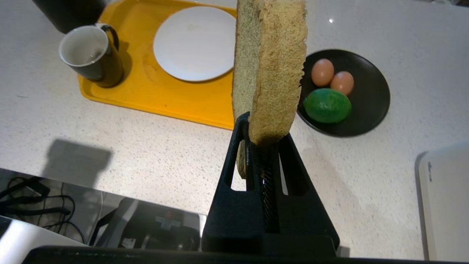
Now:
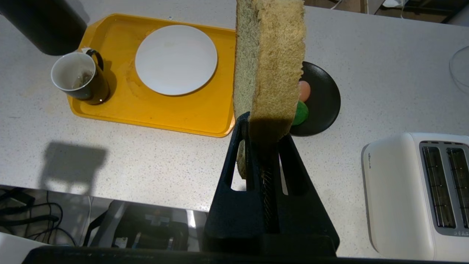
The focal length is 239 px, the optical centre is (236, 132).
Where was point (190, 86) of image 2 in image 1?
[211, 73]
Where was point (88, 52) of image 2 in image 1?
[102, 28]
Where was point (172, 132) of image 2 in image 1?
[188, 123]
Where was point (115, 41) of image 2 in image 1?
[135, 22]
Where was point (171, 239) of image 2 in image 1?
[180, 245]
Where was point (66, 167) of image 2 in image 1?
[68, 154]
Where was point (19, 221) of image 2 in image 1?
[32, 211]
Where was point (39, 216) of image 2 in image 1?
[52, 208]
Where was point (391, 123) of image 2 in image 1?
[454, 129]
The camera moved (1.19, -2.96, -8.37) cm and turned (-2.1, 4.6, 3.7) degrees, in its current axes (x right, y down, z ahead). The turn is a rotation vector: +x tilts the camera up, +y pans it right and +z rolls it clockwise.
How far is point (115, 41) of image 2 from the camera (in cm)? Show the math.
Match in image 1: (135, 22)
Lens distortion: small
Without the rotation = (135, 22) rotated by (2.1, -4.6, -3.7) degrees = (102, 14)
Shift in y = 14 - 41 = -27 px
Pixels from centre = 14 - 132 = -118 px
Depth = (focal length · move down - pixels from centre · move ahead) / shift = (239 · (-2.96) - (-118) · (-8.37)) / (-27) = (-707.44 - 987.66) / (-27) = -1695.1 / (-27) = 62.8 cm
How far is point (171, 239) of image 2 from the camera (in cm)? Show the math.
Match in image 1: (180, 245)
Lens distortion: small
Without the rotation = (180, 245) rotated by (2.1, -4.6, -3.7) degrees = (168, 241)
Shift in x = 168 - 171 = -3 px, too small to triangulate
Depth by eye ≈ 108.4 cm
